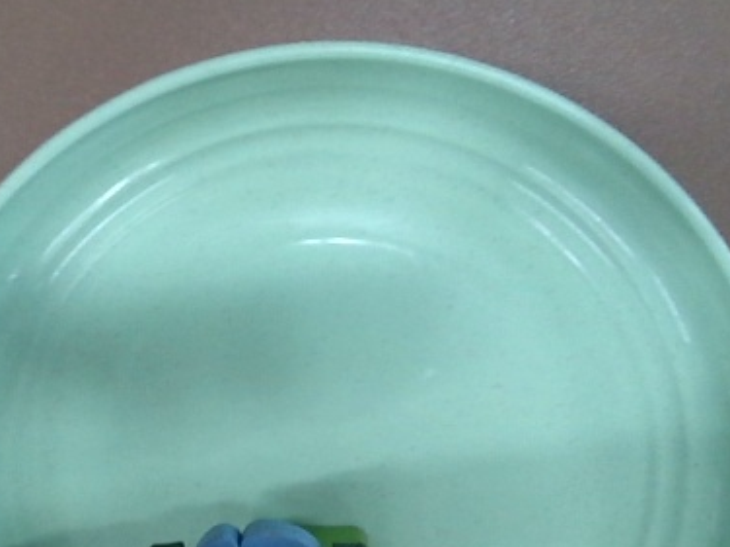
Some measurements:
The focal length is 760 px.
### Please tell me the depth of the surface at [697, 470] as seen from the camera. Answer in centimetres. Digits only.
17.7

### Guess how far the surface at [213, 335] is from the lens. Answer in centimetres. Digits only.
17.5

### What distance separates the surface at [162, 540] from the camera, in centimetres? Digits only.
17.9

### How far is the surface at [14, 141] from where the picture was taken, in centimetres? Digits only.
17.1

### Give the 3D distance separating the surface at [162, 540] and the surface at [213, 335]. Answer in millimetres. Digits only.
53

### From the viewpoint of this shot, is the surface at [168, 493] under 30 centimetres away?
yes

